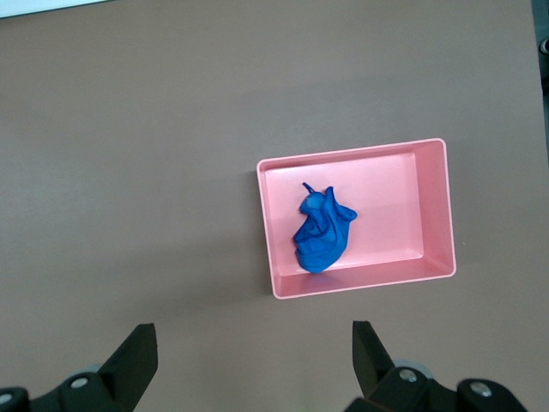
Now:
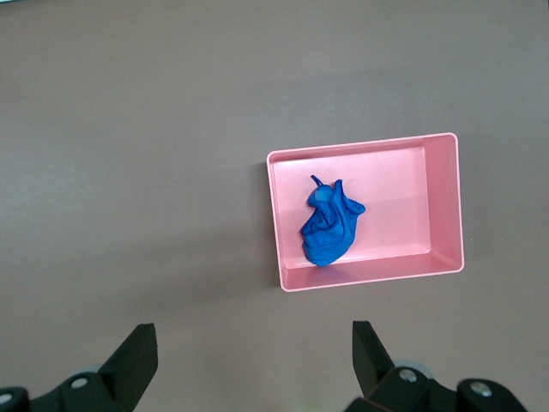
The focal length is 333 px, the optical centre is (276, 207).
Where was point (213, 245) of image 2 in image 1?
[206, 253]
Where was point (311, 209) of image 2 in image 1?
[304, 216]
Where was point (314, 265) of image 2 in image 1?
[307, 272]
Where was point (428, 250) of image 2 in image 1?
[421, 255]
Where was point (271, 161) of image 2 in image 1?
[262, 170]
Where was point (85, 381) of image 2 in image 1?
on the gripper
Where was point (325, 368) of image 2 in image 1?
[321, 375]
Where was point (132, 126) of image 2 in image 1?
[125, 137]
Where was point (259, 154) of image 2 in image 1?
[251, 162]
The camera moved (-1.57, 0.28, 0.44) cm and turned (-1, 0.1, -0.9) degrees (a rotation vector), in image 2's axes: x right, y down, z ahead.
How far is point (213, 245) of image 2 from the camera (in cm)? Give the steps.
In image 1: (206, 253)
Lens distortion: small
Without the rotation = (206, 253) rotated by (1, -0.1, 0.9) degrees = (205, 246)
Disparity in x = 205 - 213 = -8 px, too small to triangulate
Depth: about 66.0 cm
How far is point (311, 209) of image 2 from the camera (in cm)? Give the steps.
In image 1: (304, 216)
Lens distortion: small
Without the rotation = (304, 216) rotated by (1, -0.1, 0.9) degrees = (303, 211)
Disparity in x = 303 - 311 = -8 px, too small to triangulate
Depth: about 65.5 cm
